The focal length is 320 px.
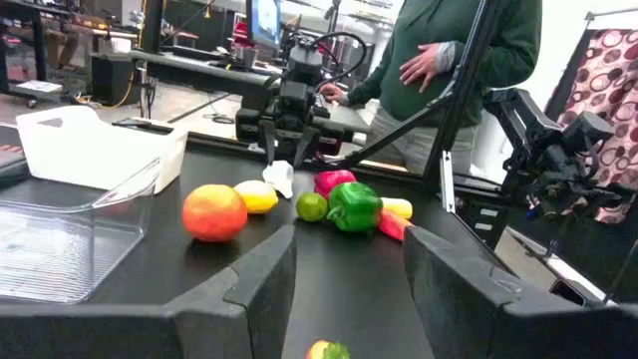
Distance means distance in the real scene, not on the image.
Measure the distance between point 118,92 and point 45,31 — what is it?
1.01 meters

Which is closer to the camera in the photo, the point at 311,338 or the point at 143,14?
the point at 311,338

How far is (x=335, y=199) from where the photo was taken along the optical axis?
502 millimetres

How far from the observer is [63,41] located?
4.12 metres

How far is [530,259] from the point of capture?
2.71 m

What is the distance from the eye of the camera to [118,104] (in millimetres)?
4244

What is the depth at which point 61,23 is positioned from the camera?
4021mm

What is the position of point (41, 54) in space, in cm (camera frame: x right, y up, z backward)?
(-332.4, 152.1, -378.9)

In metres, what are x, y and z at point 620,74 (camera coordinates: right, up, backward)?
(1.706, 0.619, -1.827)

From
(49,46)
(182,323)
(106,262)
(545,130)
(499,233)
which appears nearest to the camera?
(182,323)

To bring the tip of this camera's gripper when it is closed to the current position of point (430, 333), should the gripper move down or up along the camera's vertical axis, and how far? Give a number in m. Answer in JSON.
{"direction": "down", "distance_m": 0.021}

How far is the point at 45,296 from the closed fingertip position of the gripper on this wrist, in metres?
0.31

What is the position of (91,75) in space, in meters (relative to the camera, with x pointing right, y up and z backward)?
(-2.943, 1.371, -4.077)

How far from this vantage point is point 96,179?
45.1cm

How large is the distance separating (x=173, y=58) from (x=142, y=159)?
0.74 meters

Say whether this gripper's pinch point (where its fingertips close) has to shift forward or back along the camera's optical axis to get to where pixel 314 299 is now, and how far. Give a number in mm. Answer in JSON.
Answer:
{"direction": "forward", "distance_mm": 236}

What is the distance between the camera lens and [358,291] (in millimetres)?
374

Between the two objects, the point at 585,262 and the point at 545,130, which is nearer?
the point at 545,130

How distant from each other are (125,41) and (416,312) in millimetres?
5619

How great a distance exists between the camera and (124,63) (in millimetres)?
4199

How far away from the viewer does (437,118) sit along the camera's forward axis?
751mm

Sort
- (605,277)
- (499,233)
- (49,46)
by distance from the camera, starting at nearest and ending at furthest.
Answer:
1. (499,233)
2. (605,277)
3. (49,46)

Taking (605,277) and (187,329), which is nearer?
(187,329)

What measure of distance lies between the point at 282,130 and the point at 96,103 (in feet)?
14.76

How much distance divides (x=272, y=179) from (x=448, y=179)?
41.0cm

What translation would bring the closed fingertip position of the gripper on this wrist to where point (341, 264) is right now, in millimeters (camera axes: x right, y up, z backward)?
(15, -87, -308)

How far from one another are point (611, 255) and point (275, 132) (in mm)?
2956
